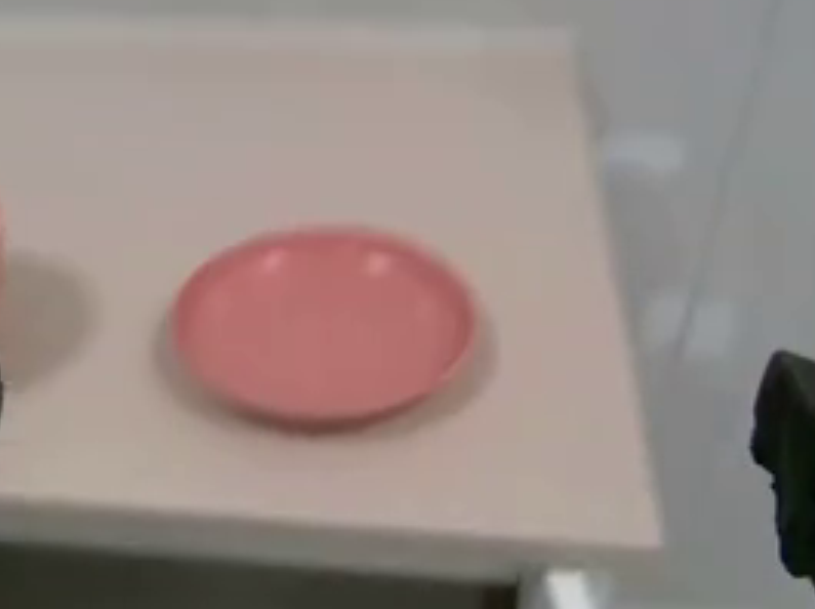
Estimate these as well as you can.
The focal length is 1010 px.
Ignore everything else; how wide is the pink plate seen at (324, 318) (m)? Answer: Around 0.17 m across.
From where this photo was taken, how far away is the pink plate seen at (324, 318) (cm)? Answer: The depth is 59 cm.
